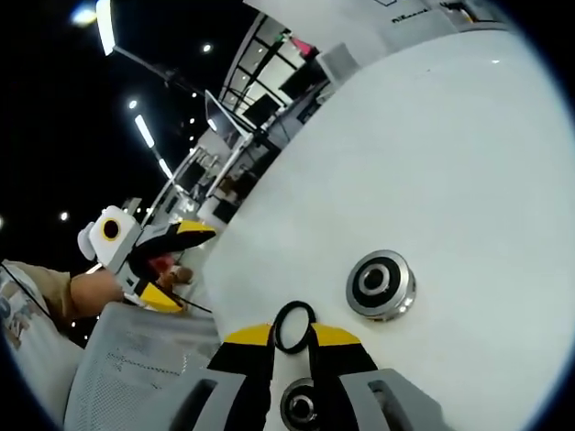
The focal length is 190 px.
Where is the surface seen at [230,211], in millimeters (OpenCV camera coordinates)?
(-975, -78, 3231)

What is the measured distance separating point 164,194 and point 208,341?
4551 millimetres

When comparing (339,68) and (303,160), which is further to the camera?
(339,68)

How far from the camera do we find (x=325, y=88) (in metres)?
1.66

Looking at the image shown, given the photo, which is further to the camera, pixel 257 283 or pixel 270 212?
pixel 270 212

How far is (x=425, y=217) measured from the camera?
4.48 inches

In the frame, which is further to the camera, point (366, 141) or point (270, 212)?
point (270, 212)

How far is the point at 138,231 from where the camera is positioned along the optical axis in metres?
0.21

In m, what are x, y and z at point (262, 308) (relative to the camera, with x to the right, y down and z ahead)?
(-0.027, 0.099, 0.189)

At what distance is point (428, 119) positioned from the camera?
16.8 centimetres

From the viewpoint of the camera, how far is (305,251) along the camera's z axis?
0.20m

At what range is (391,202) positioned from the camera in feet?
0.49

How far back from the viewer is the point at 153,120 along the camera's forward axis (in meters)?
2.35

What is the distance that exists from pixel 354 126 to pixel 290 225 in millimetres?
223

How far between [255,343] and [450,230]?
5.18 inches

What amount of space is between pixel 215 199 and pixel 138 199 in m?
1.89

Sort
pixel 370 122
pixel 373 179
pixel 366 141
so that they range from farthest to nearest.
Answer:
pixel 370 122 → pixel 366 141 → pixel 373 179

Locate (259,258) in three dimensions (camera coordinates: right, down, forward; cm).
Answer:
(-4.1, 6.0, 26.9)

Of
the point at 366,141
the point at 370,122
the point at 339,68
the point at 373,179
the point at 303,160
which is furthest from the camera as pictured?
the point at 339,68

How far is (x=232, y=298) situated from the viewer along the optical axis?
0.25 meters

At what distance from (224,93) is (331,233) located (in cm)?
435.6

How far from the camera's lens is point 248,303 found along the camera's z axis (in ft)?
0.71

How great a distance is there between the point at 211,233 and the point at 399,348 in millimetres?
188
